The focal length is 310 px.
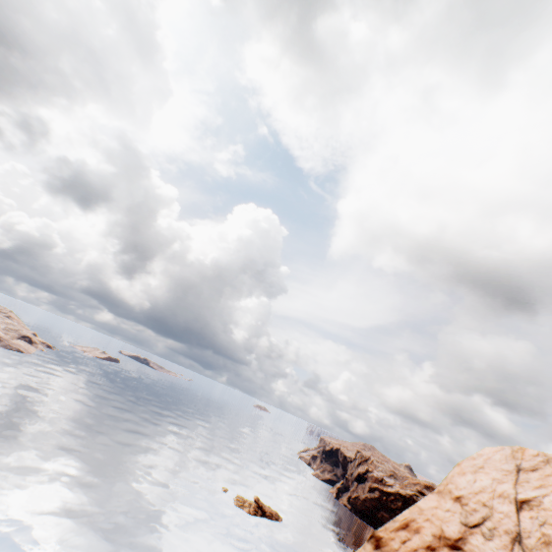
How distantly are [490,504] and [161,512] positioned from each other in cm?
4467

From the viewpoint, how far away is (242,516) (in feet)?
197

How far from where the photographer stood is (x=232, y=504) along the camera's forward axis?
208 feet

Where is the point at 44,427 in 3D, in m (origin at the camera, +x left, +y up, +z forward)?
(44.24, -28.77, 61.73)

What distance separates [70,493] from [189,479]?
89.0ft

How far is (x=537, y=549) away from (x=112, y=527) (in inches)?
1827

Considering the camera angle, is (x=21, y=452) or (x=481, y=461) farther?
(x=21, y=452)

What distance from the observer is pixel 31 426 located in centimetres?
5978

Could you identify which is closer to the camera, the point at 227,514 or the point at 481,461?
the point at 481,461

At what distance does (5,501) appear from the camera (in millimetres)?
37491

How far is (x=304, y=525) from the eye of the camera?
6785 cm

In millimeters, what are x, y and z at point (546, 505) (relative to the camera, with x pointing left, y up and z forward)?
(-27114, -22848, 32415)

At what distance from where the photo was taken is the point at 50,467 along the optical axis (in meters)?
48.6

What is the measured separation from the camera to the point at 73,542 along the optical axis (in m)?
35.7

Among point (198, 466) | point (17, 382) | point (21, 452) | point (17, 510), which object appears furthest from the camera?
point (17, 382)

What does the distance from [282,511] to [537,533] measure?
53.4 metres

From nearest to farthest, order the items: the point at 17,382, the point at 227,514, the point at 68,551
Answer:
1. the point at 68,551
2. the point at 227,514
3. the point at 17,382

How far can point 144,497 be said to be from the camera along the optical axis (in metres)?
51.6

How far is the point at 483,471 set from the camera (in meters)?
40.3

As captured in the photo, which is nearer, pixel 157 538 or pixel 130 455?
pixel 157 538

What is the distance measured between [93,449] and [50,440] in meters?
7.69

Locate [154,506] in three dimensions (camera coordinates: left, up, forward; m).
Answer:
(18.71, -35.41, 50.32)

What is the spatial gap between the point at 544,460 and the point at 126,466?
211 ft
